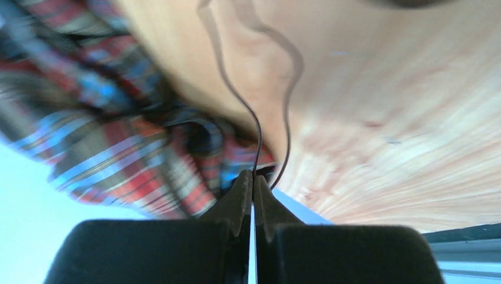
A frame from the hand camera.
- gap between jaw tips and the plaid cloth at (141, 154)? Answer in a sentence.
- I'd put it at 4.1 inches.
